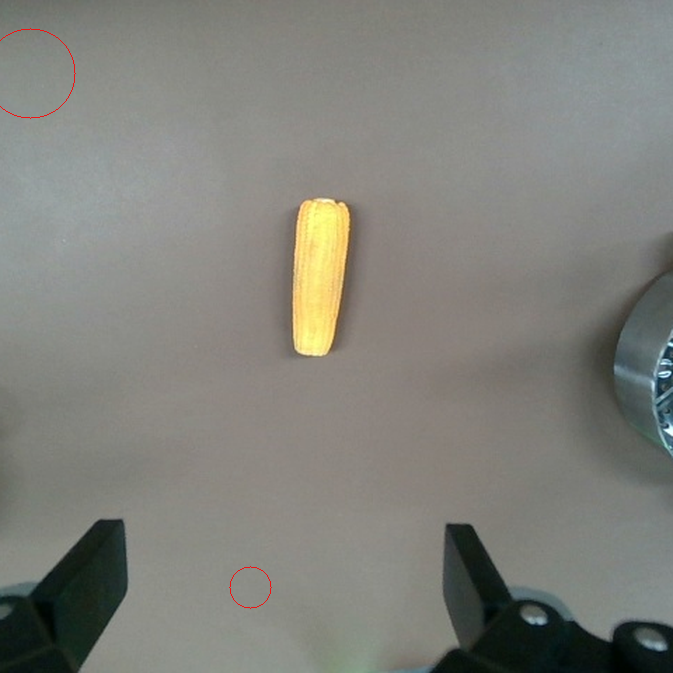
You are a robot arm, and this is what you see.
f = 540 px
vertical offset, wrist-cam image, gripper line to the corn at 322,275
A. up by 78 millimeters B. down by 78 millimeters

A. up by 78 millimeters

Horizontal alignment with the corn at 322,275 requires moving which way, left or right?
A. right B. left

A. right

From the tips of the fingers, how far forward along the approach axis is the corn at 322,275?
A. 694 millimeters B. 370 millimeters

B. 370 millimeters

